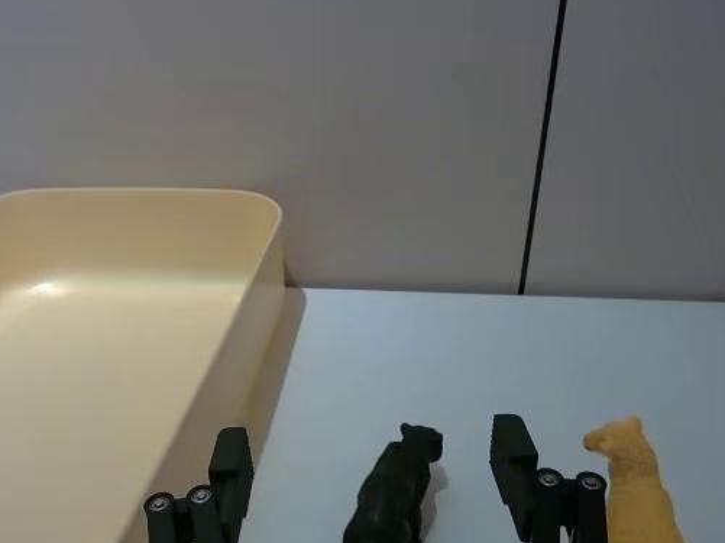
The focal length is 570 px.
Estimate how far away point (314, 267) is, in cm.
45.3
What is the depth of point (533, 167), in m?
0.378
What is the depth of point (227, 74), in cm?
36.9
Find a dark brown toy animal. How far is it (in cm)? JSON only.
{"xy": [385, 523], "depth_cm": 23.5}
